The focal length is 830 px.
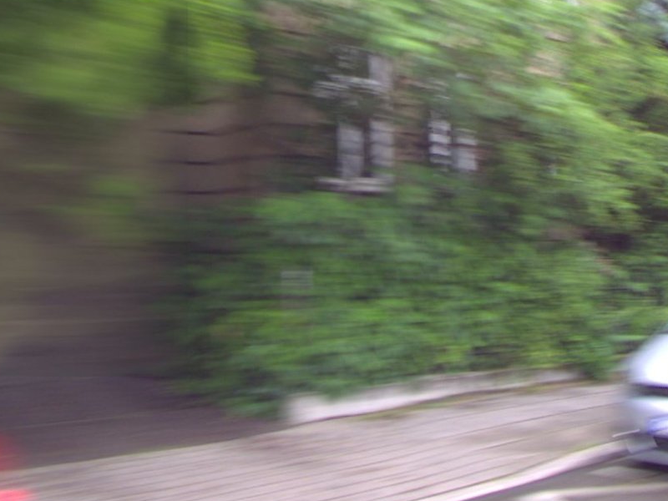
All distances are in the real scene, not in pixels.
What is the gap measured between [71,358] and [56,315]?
3762 millimetres

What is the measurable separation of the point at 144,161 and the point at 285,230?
182 inches

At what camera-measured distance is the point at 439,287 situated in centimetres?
916

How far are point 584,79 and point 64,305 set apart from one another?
9.47 m

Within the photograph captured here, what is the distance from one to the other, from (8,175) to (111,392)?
9.12 metres

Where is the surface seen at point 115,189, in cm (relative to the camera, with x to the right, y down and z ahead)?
(-332, -90, 1276)

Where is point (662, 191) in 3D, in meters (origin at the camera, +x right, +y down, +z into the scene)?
(4.56, -0.78, 11.33)

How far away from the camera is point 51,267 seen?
15097 millimetres

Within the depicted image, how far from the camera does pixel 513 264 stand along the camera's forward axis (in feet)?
33.2

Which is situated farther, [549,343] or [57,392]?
[549,343]

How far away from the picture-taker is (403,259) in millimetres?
8455

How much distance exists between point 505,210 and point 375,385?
9.42 ft

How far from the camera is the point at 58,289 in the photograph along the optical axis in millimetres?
14775

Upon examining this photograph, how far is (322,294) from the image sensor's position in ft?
26.4

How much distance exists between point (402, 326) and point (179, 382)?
2557 mm

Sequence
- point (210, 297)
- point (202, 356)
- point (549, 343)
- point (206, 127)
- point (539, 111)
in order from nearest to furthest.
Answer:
point (539, 111) < point (210, 297) < point (202, 356) < point (549, 343) < point (206, 127)

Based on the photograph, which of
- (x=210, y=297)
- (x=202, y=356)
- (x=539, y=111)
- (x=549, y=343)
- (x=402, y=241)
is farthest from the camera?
(x=549, y=343)

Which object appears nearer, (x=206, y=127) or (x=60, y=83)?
(x=60, y=83)

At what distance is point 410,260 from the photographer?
28.6 ft

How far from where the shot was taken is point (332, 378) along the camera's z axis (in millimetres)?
7922

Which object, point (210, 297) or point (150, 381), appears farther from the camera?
point (150, 381)

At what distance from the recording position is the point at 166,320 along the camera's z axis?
32.6ft

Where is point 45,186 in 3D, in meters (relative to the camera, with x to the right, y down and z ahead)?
(-5.25, -1.12, 15.33)
